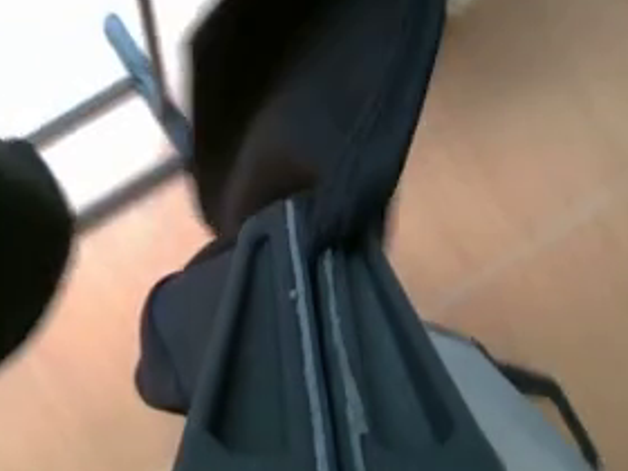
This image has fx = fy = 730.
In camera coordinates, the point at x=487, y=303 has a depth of one hundred thirty-one centimetres.
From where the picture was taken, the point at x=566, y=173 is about one hundred thirty-six centimetres away.
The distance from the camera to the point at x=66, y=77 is one hundred twenty-five centimetres.
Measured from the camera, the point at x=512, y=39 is one hundred thirty-eight centimetres away.
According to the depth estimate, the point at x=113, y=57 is one hundred twenty-seven centimetres from the camera.
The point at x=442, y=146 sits one hundred thirty-three centimetres from the camera.
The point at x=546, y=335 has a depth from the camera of one hundred thirty-one centimetres.
